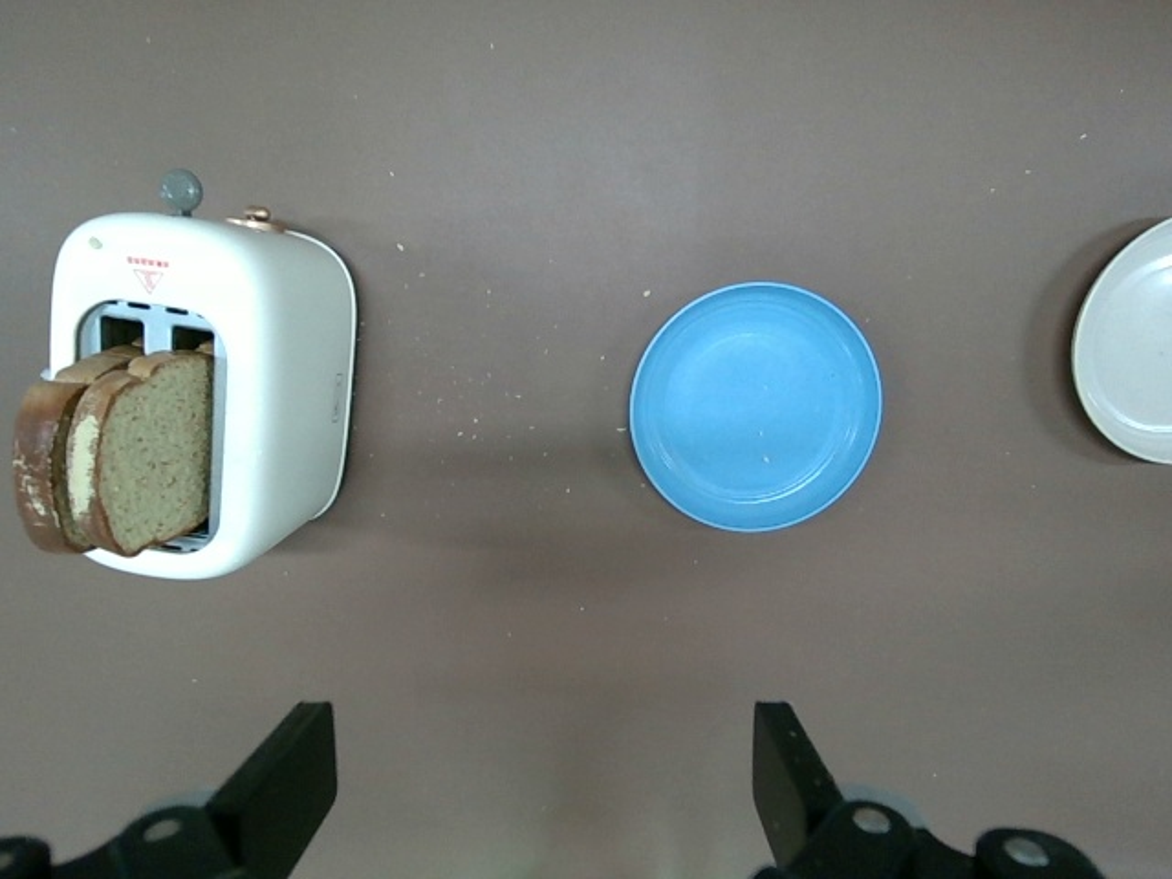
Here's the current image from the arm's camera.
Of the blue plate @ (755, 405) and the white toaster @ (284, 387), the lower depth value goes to the white toaster.
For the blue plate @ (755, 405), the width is 20.2 centimetres.
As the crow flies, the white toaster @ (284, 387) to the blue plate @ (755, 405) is 35.1 centimetres.
